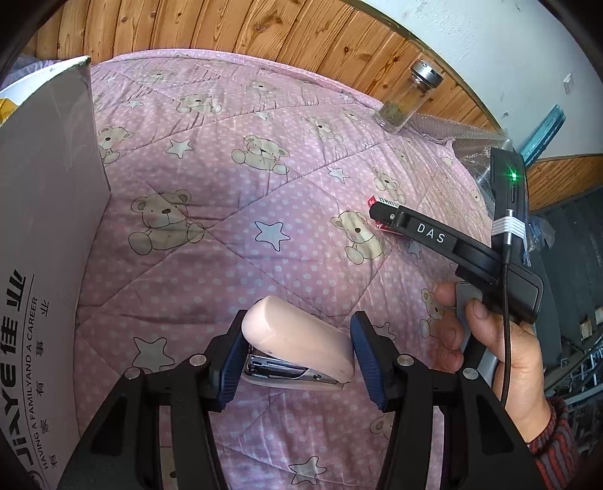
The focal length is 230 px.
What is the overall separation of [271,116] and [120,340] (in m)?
0.301

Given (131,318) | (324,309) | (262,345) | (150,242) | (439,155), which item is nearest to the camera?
(262,345)

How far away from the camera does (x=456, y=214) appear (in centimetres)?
37.3

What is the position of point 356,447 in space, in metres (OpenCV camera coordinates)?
(0.042, 0.146, 0.128)

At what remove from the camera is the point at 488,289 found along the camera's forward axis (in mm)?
113

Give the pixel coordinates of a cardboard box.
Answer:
(41,234)

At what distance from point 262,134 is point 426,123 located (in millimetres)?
525

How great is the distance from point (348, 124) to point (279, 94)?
5.03 inches

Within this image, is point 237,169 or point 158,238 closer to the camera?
point 158,238

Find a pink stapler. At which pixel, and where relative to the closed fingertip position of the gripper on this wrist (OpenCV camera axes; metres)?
(297, 341), offset (-0.001, 0.002, -0.035)

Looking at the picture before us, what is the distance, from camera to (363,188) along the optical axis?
0.267 meters

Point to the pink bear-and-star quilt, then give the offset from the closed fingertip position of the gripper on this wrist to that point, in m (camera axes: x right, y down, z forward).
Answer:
(234,210), offset (-0.054, -0.071, 0.050)

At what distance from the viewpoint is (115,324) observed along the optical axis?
0.107 metres

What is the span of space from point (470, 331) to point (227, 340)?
0.573 ft

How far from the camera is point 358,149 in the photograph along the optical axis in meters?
0.314

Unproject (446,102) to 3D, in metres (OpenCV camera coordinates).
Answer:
(0.400, -0.424, 0.442)

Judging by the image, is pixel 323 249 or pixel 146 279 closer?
pixel 146 279

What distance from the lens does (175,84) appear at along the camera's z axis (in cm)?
23.3

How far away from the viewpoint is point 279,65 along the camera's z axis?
350 mm

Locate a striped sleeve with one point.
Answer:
(557, 448)

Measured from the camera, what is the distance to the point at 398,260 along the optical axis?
0.230m
